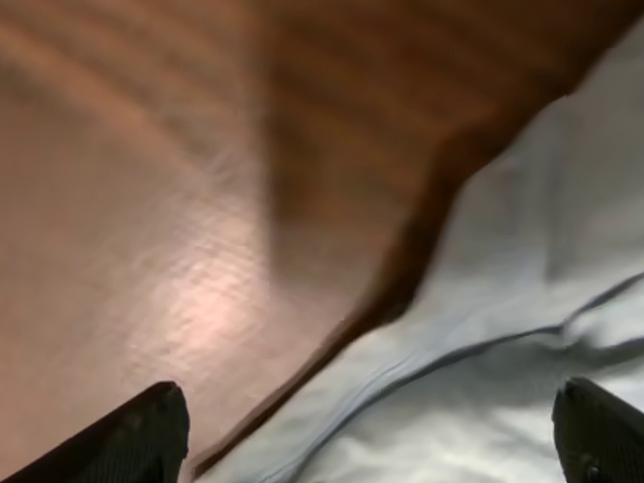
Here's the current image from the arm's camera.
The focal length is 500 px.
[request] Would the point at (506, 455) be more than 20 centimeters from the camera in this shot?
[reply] No.
